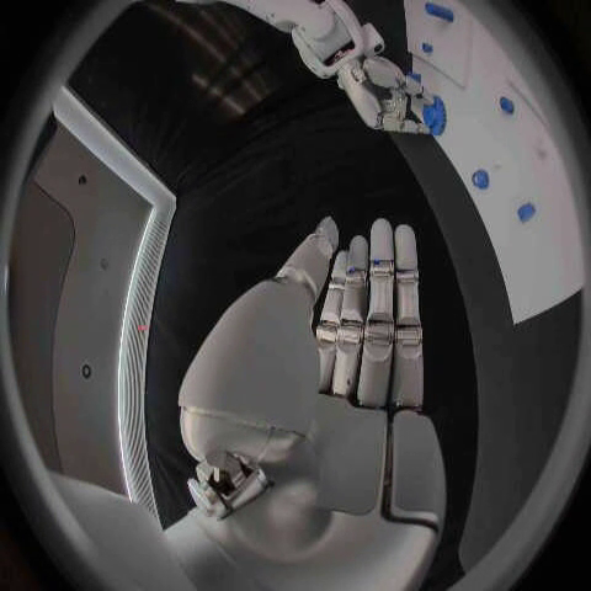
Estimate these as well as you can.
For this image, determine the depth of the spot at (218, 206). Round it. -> around 41 inches
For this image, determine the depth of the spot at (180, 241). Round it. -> around 43 inches
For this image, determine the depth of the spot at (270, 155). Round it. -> around 40 inches
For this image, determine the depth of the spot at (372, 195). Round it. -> around 26 inches
